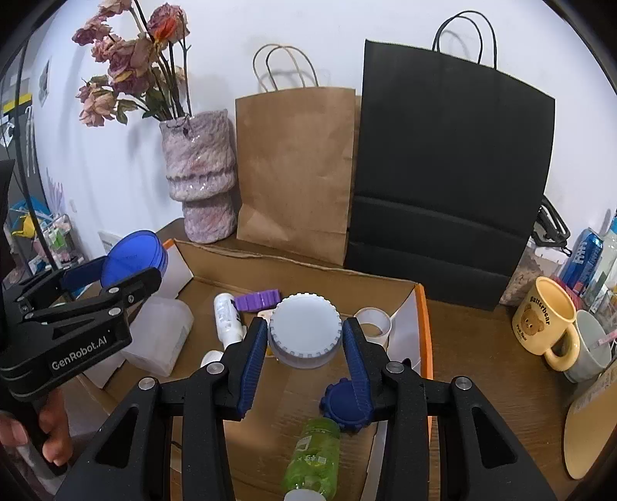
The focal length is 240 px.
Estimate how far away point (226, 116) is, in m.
0.328
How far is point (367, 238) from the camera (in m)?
0.300
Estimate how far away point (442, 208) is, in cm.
24.5
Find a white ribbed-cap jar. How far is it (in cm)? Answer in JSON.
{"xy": [305, 322], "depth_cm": 11.5}
